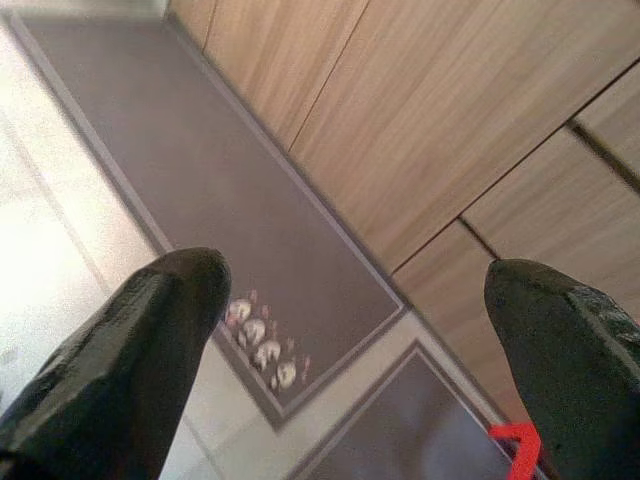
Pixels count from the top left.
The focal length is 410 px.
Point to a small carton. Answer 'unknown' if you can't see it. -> unknown
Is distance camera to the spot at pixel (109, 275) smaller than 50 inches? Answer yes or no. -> Yes
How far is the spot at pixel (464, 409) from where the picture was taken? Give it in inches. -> 36.3 inches
